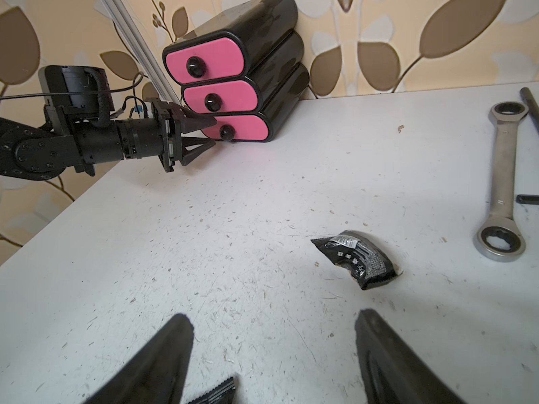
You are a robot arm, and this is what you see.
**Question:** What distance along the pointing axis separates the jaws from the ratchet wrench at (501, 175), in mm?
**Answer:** ~172 mm

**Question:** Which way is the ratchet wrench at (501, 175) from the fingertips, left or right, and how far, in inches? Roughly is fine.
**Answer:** right: 10 in

